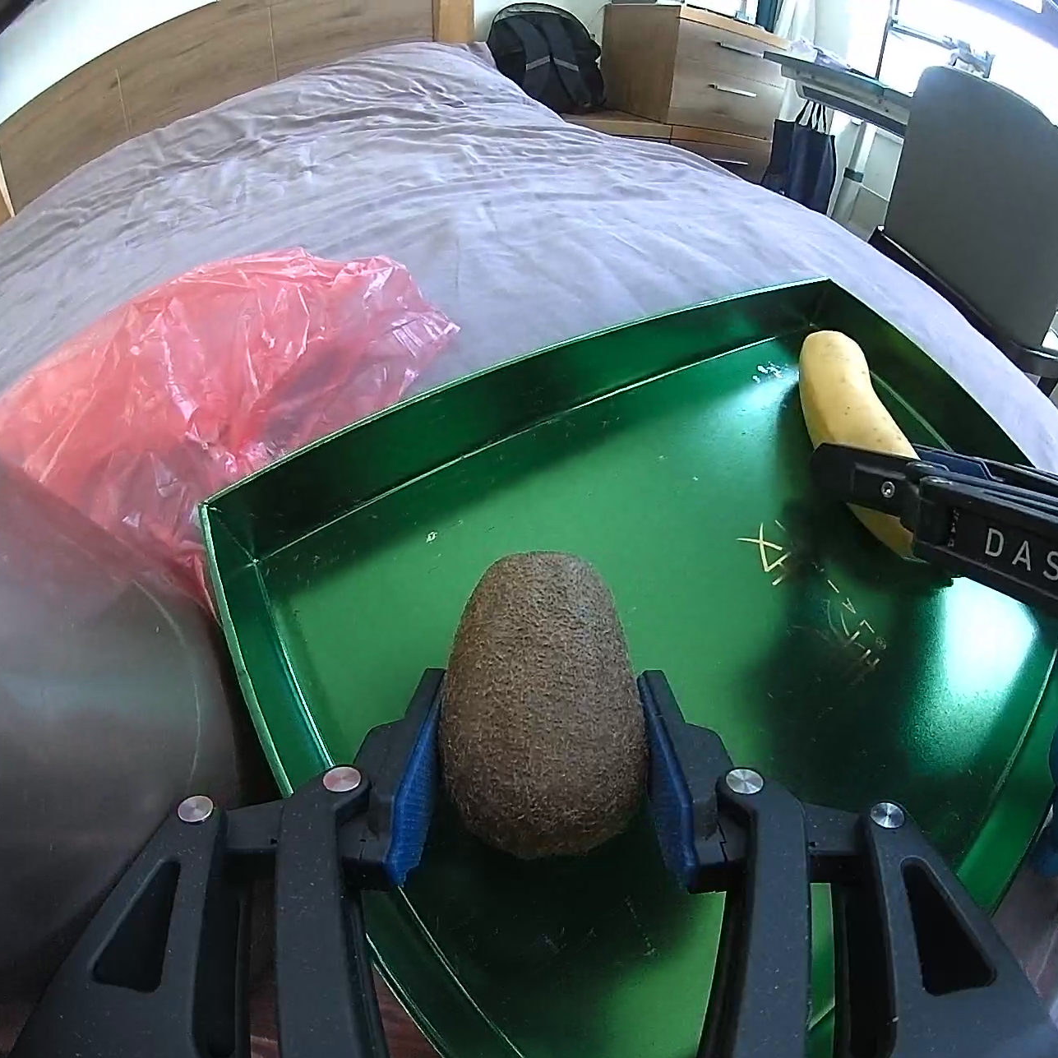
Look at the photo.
banana (x, y): (846, 404)
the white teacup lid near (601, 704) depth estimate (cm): no white teacup lid in view
pixel of the crumpled red plastic bag: (209, 379)
width of the brown fuzzy kiwi in scene (cm): 4.0
green tray pixel: (620, 412)
